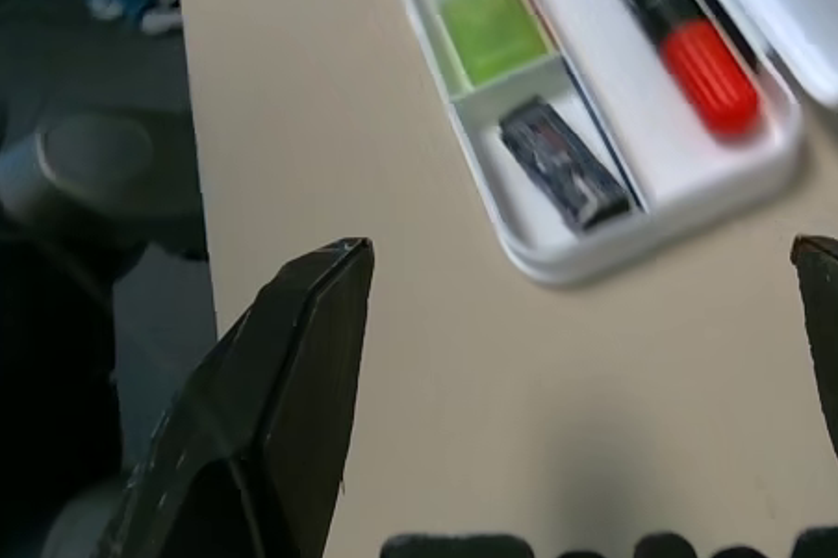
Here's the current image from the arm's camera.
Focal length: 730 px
the block at (568, 164) real width: 0.017 meters.
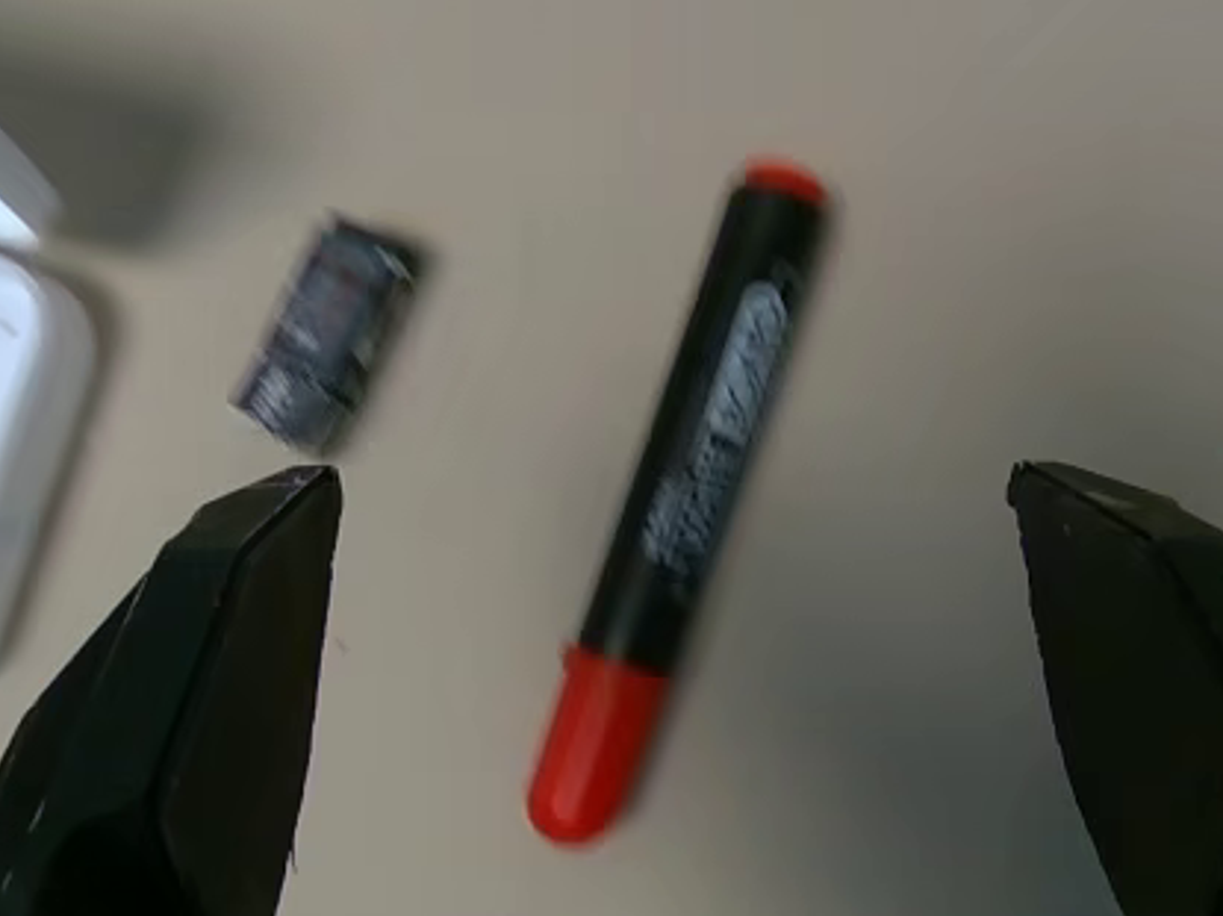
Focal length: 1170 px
the marker at (676, 505) real width: 0.019 meters.
